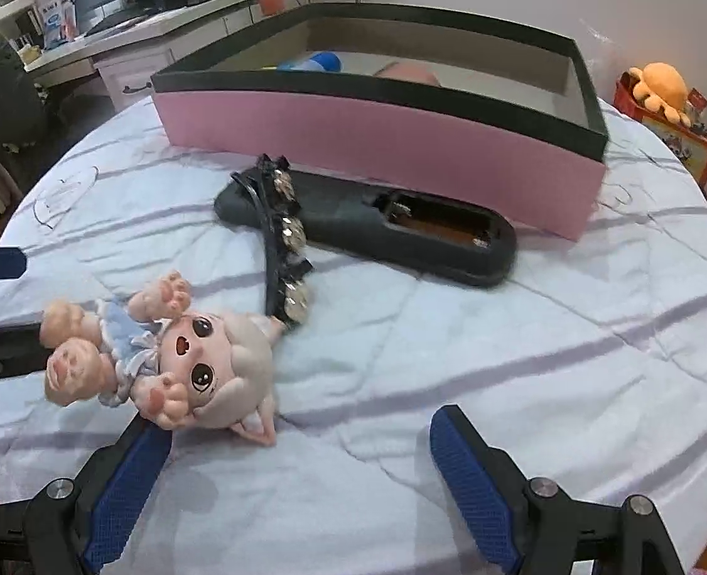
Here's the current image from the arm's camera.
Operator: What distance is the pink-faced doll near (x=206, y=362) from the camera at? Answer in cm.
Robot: Approximately 10.1 centimeters
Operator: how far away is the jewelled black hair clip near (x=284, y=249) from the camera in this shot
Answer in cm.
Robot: Approximately 15.9 centimeters
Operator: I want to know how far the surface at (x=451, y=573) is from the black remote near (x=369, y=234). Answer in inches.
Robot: Approximately 5.2 inches
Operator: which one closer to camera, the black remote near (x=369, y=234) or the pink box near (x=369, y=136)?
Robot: The black remote
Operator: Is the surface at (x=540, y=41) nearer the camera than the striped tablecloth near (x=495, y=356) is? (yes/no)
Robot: No
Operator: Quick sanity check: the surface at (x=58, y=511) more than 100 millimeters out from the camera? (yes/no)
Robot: No
